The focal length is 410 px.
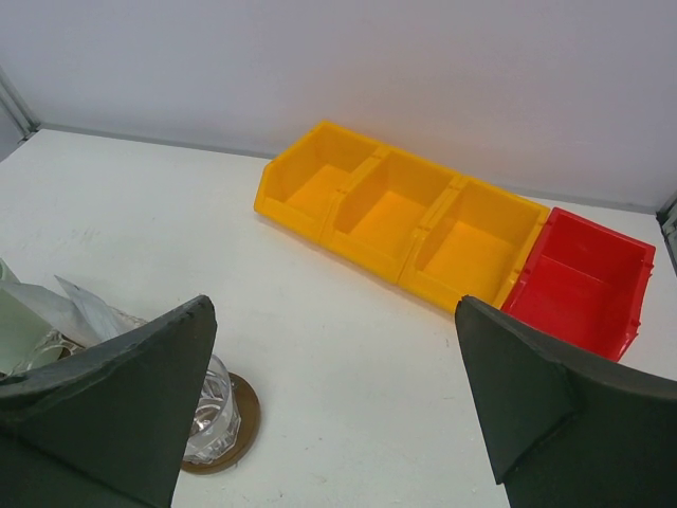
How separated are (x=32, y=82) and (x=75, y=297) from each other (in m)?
0.66

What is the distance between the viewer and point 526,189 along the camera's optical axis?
0.68 meters

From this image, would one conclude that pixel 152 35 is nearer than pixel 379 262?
No

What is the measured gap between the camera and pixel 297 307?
1.733 feet

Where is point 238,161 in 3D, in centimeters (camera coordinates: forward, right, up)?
(72.3, -17.8, 16.8)

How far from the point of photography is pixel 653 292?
1.764 feet

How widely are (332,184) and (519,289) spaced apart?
338 mm

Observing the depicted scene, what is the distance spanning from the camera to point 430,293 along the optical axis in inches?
19.78

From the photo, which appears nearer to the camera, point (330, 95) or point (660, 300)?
point (660, 300)

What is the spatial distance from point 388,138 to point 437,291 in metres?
0.29

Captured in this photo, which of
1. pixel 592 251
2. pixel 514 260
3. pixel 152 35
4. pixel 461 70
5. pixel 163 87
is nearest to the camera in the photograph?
pixel 514 260

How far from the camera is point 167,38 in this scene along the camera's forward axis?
62.7cm

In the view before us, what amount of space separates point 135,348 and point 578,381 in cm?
9.2

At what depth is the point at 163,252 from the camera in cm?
59.1

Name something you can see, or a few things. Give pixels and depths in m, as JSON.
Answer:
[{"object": "red bin", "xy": [571, 318], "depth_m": 0.509}, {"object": "yellow bin", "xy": [360, 252], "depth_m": 0.537}]

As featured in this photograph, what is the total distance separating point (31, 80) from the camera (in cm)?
75.5

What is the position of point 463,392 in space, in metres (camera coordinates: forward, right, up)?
(0.453, 0.137, -0.149)

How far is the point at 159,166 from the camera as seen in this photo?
2.359ft
